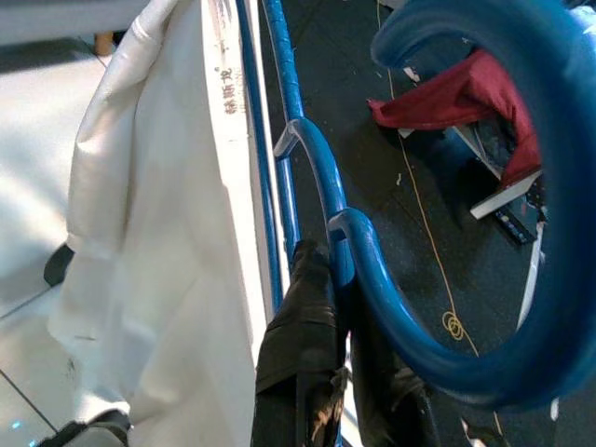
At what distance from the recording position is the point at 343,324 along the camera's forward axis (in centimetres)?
6.8

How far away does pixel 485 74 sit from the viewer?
1.157 metres

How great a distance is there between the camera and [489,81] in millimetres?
1150

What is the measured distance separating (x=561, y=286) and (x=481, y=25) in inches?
1.80

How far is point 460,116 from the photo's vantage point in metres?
1.203

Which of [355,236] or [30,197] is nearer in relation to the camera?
[355,236]

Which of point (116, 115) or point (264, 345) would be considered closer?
point (264, 345)

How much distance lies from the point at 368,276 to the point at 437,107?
1.306m

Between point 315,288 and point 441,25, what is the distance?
5.4 cm

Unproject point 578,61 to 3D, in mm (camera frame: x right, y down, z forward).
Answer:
(44, -25, 59)

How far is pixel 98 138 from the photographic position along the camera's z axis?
0.273 m

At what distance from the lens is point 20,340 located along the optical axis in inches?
25.38

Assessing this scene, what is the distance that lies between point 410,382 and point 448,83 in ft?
4.388

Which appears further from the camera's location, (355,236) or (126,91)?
(126,91)

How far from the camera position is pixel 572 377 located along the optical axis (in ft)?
0.194

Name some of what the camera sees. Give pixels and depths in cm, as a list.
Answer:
- big blue hook (570, 186): 5.9 cm

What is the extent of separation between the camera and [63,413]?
0.633 metres

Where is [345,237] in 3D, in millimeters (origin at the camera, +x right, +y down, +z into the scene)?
(10, 4, 83)
